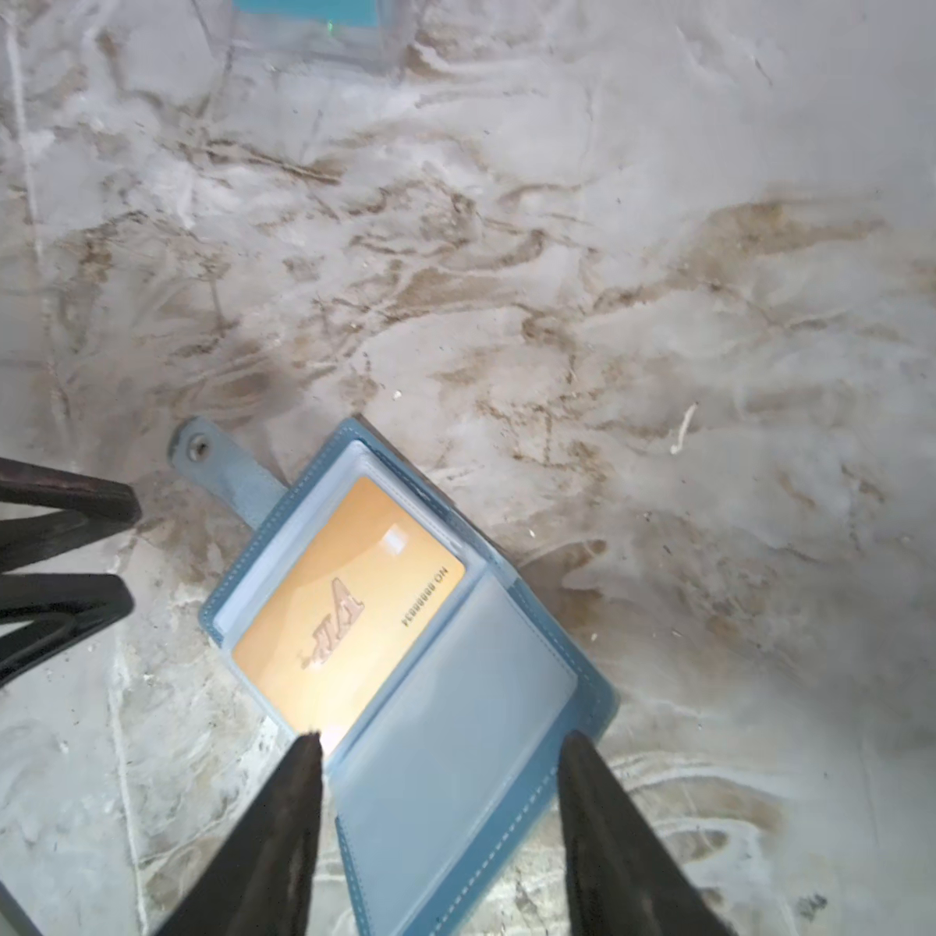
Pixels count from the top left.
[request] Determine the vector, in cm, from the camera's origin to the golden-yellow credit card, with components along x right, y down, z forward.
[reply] (-2.6, 4.1, 19.4)
